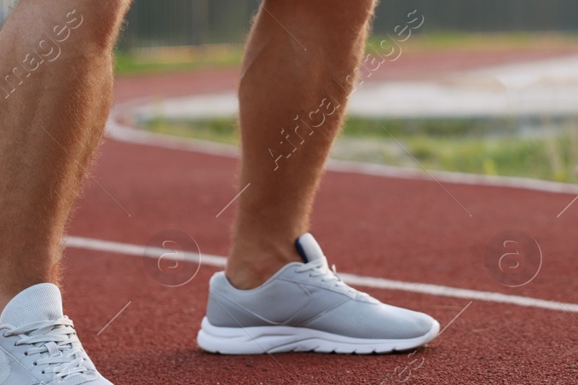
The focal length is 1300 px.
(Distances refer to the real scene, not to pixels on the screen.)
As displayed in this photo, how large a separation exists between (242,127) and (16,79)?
753 millimetres

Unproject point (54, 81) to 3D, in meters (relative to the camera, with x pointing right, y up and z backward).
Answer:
(-0.42, 0.20, -2.33)

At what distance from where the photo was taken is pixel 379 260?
167 inches

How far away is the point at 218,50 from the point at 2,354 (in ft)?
67.5

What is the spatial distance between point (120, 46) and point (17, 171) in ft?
56.7

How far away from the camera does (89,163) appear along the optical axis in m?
2.50

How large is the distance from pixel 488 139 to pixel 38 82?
6.14m

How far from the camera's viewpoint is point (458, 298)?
3.60m

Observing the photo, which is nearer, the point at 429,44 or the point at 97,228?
the point at 97,228

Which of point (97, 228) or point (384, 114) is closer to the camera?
point (97, 228)

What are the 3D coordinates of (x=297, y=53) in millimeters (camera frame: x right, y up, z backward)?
(18, 313, -2914)

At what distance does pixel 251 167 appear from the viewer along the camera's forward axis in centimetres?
299

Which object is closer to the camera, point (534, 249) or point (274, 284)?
point (274, 284)

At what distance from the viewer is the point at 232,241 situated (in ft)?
9.78

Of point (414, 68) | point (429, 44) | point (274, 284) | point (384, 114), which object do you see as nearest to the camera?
point (274, 284)

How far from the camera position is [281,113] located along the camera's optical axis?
2932 mm

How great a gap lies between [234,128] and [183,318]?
222 inches

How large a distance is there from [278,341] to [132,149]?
4.83 metres

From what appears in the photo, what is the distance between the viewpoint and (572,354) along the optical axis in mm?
2899

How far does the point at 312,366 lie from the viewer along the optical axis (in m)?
2.86

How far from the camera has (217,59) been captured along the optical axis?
22208 mm

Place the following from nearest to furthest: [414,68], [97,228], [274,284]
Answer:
[274,284] → [97,228] → [414,68]

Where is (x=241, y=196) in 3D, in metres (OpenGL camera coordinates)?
(-0.11, -0.01, -3.01)
